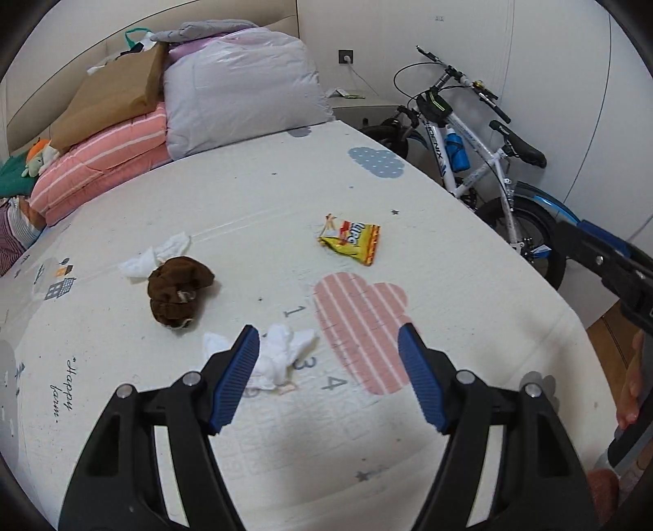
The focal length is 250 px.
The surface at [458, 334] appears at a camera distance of 25 centimeters.
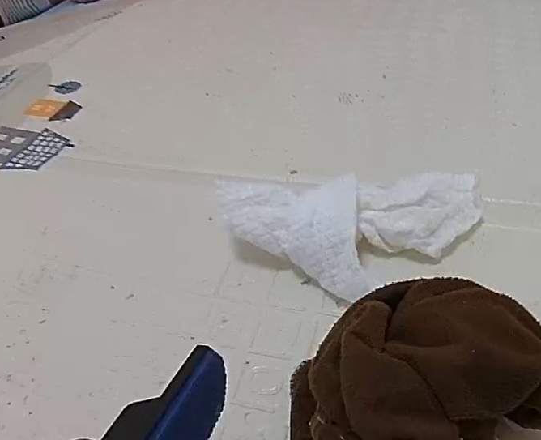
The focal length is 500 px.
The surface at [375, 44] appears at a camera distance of 40 centimeters.
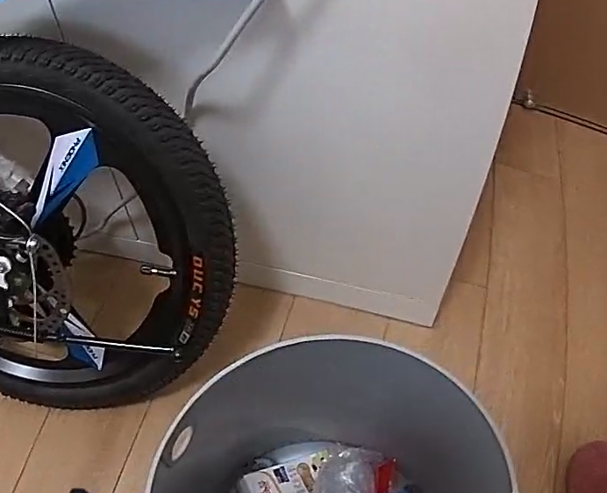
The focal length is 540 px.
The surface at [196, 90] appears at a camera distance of 47 centimeters.
